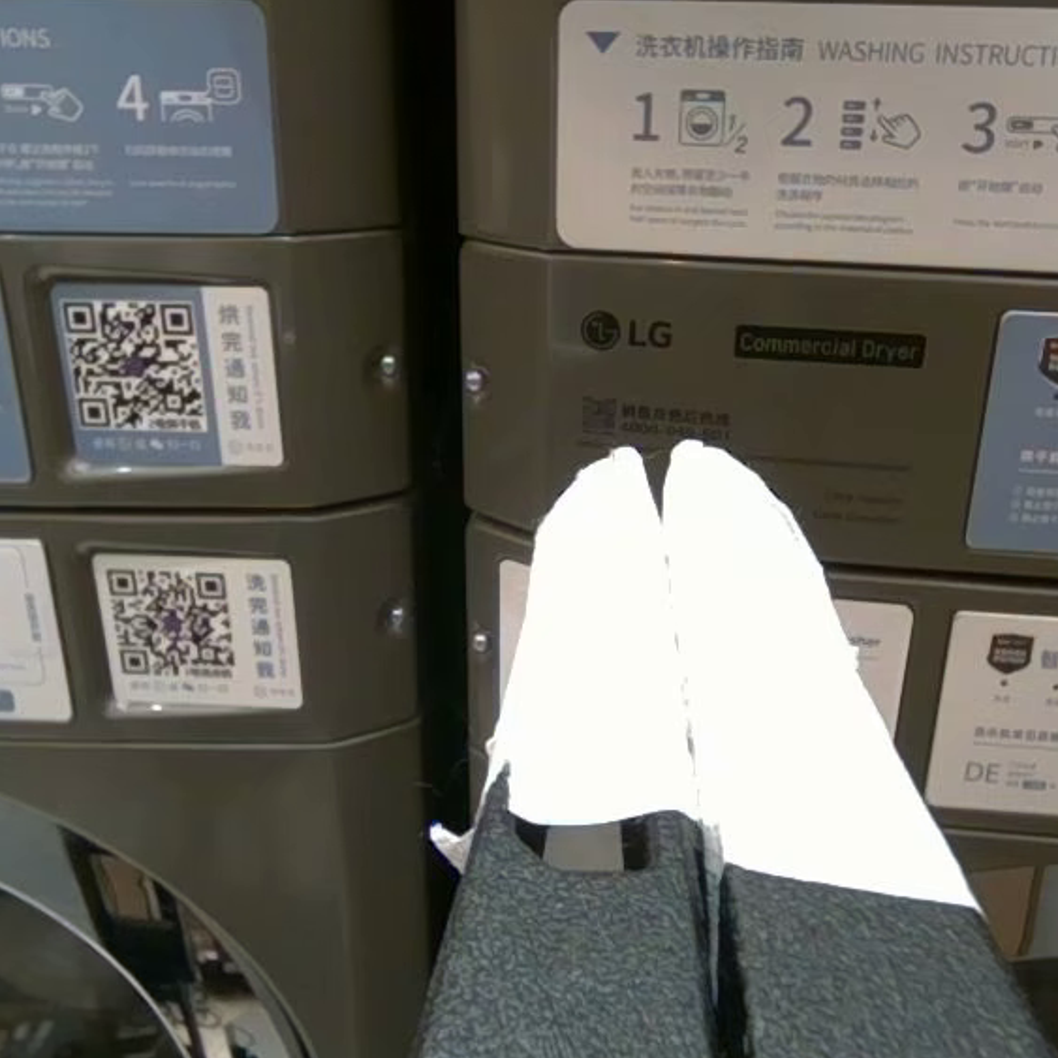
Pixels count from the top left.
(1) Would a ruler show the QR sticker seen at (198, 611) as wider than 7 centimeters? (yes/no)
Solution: yes
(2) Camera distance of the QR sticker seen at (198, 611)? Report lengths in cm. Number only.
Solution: 61.6
